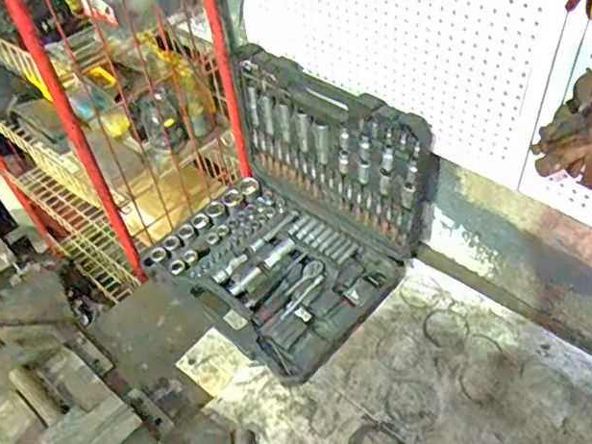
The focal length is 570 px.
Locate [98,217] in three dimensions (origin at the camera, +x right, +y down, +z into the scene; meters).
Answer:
(-0.534, -0.012, 1.592)

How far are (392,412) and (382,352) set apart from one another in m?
0.101

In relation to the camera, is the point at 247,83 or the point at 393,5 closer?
the point at 393,5

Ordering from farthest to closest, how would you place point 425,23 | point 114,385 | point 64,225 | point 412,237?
point 64,225, point 412,237, point 114,385, point 425,23

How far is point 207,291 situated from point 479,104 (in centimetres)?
53.4

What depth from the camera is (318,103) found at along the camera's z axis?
0.896 meters

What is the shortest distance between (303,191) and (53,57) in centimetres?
46.2

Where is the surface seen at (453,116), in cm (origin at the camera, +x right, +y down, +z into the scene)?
(21.0, -14.1, 75.9)

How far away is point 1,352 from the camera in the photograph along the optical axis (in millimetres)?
850

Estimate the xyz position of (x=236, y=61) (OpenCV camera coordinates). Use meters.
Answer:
(-0.104, -0.284, 1.029)

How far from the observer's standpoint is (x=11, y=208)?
1.648 m

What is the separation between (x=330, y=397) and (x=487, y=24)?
0.554 meters

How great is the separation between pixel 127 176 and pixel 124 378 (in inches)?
14.85

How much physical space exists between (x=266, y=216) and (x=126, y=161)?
0.911 ft

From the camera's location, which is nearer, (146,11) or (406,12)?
(406,12)

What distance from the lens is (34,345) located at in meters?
0.872

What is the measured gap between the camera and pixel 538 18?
59.7 centimetres

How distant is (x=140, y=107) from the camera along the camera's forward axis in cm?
103.3

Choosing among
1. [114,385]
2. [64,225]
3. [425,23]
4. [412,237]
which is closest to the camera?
[425,23]

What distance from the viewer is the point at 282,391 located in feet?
2.823

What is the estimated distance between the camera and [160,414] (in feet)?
2.767

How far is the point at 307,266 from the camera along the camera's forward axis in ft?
3.189

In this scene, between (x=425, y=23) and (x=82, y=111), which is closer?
(x=425, y=23)
